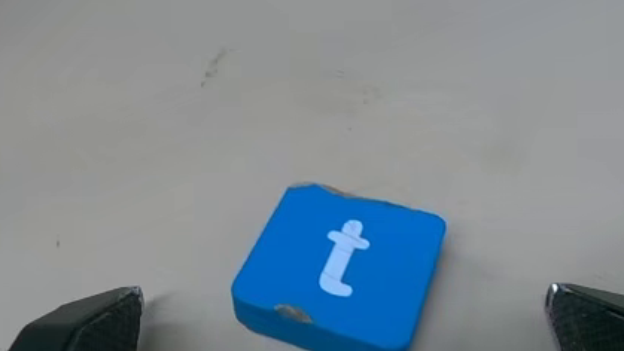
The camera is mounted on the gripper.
the block located at (334,280) real width: 30 mm
lens-to-block located at (334,280) distance: 98 mm
